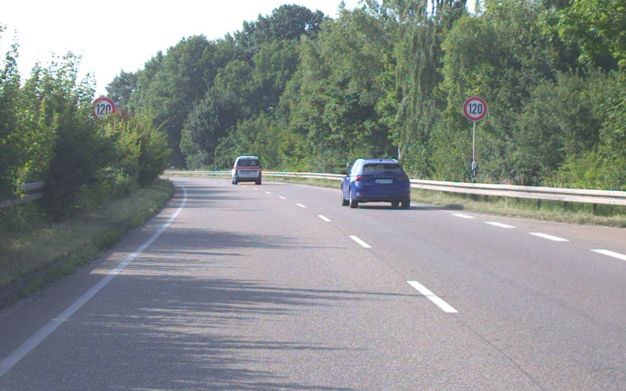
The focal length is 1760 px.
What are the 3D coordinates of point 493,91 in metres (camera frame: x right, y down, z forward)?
(6.24, -3.57, 60.55)

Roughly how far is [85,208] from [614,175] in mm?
16986

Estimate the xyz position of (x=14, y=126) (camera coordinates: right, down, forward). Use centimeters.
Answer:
(-345, -79, 2029)

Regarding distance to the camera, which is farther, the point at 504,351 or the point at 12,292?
the point at 12,292

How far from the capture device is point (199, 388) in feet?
38.1

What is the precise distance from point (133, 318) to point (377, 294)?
381 centimetres

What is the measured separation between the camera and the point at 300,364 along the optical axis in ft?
42.3

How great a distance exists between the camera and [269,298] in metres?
18.9

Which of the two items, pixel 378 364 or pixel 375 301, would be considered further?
pixel 375 301

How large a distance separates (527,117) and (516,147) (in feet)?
8.66

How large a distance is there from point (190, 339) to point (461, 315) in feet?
11.1

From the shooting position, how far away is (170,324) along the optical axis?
15.8 m

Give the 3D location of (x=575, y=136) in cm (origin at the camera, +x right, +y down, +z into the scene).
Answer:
(835, -188, 5593)

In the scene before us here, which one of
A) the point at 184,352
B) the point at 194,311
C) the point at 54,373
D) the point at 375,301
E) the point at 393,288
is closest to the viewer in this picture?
the point at 54,373

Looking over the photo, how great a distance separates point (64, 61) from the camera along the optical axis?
31.0m

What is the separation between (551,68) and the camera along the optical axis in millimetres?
58970

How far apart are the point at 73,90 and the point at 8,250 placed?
1105 centimetres

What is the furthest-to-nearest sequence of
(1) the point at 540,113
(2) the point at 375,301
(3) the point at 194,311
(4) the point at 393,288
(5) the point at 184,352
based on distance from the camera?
(1) the point at 540,113
(4) the point at 393,288
(2) the point at 375,301
(3) the point at 194,311
(5) the point at 184,352

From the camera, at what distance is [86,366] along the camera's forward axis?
12.6 metres

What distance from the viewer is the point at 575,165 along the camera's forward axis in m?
55.1

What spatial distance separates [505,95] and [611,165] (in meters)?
9.65

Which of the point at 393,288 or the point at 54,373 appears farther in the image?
the point at 393,288

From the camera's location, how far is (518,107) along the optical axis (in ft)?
197
